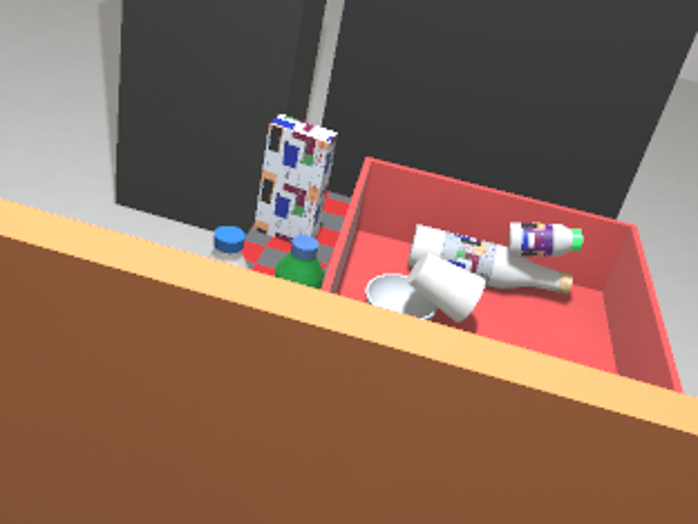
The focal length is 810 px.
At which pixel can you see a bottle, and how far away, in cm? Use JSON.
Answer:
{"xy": [486, 260], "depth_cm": 111.0}

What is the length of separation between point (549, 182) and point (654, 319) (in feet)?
2.05

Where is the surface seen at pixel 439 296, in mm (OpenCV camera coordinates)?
(113, 43, 998)

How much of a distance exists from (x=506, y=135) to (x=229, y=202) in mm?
1323

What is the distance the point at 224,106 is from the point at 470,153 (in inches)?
44.59

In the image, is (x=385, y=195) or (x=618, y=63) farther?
(x=618, y=63)

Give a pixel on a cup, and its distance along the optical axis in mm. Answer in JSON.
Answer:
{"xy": [446, 285], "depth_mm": 993}

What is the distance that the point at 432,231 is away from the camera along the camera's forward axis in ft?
3.69

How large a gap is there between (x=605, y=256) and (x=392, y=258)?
1.021ft

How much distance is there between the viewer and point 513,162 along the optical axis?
5.012 ft

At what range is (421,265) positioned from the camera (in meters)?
1.00

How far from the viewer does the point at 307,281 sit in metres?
0.92

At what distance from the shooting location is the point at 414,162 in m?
1.57

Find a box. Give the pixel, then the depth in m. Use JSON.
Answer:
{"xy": [294, 178], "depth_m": 1.093}

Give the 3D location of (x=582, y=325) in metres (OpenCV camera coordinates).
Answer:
(0.326, 0.089, 1.111)

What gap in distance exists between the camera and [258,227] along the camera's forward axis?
1.15 m

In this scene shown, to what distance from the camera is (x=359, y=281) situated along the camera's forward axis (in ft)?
3.61

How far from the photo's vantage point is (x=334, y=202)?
1.26 meters

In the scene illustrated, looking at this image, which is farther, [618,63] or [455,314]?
[618,63]
